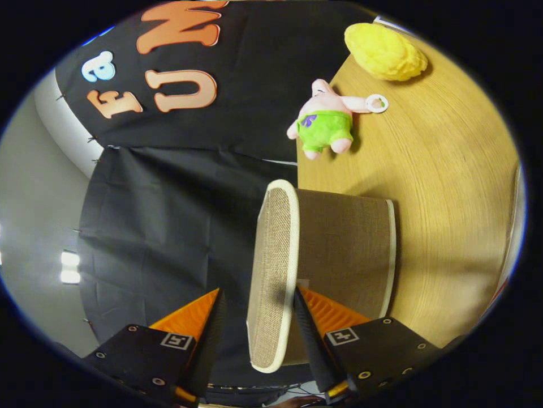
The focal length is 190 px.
Looking through the camera, the storage box @ [348, 250] is about 19 centimetres away.
The black cloth wall @ [161, 226] is at a depth of 87 centimetres.
The depth of pixel [149, 101] is 62 centimetres.
In this image, the depth of pixel [241, 191] is roughly 103 centimetres.
In camera coordinates, pixel [134, 298] has a depth of 69 centimetres.
Looking through the camera, pixel [336, 158] is about 46 centimetres away.
The segment joining the storage box @ [348, 250] and the black cloth wall @ [161, 226] has a length of 97 centimetres.
